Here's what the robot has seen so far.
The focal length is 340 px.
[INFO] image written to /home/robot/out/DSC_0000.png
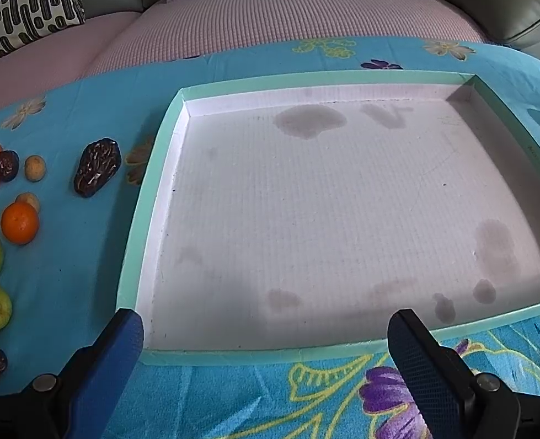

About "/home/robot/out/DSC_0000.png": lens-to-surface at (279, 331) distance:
16.8 centimetres
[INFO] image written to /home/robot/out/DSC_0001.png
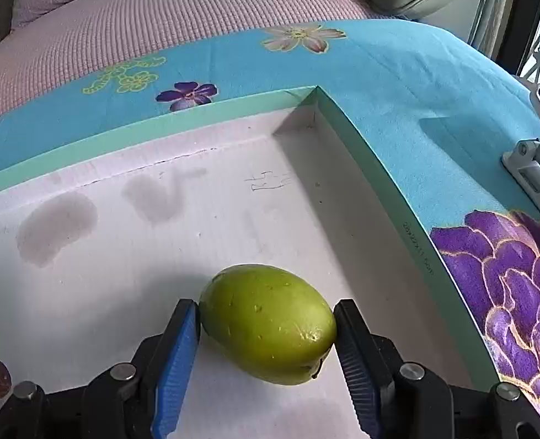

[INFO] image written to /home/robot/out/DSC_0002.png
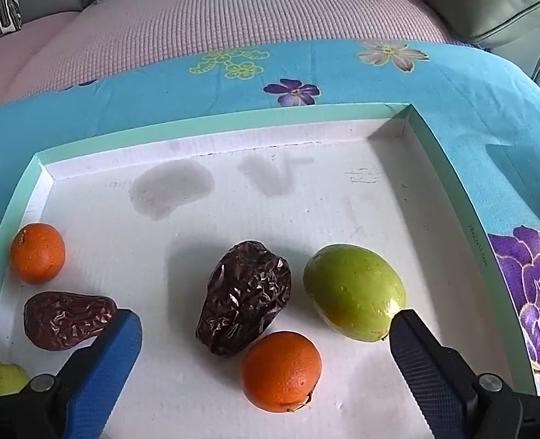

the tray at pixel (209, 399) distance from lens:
14.2 centimetres
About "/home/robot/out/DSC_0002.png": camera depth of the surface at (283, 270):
15.2 centimetres
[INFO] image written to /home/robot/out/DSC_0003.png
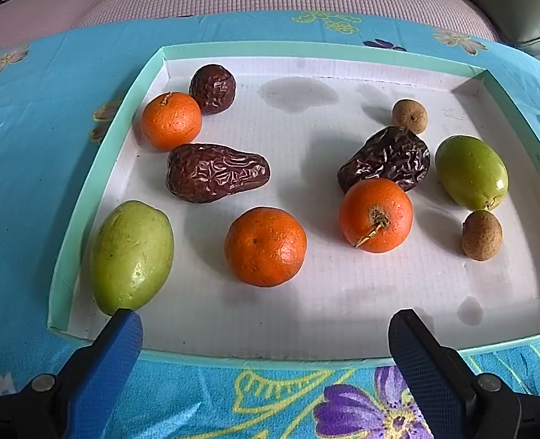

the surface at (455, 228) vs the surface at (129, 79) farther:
The surface at (129, 79)
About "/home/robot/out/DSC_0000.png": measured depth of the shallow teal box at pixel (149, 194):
20.6 centimetres
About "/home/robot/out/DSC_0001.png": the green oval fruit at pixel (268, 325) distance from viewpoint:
9.9 centimetres
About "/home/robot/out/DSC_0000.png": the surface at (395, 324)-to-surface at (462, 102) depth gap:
18.2 centimetres
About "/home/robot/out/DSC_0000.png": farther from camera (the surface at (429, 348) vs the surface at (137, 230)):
The surface at (137, 230)
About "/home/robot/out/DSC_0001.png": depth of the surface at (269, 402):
11.8 centimetres
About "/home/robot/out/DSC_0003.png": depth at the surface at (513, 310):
14.6 centimetres
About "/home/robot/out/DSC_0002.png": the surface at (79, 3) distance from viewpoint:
69.6 centimetres
